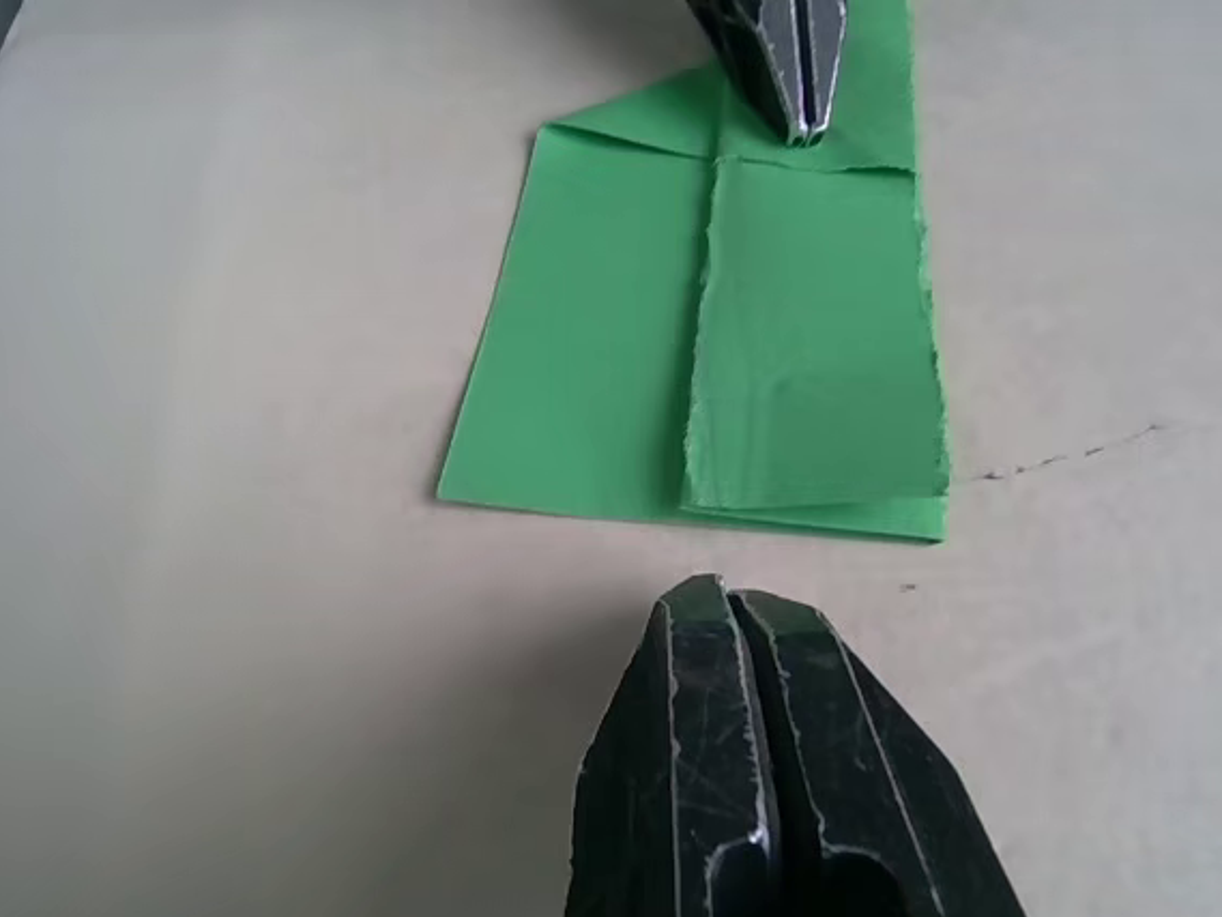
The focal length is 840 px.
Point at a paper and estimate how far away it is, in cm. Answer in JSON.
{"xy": [671, 230], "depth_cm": 14.2}
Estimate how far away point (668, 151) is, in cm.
15.0
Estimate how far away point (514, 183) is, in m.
0.149
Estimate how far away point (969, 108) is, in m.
0.156
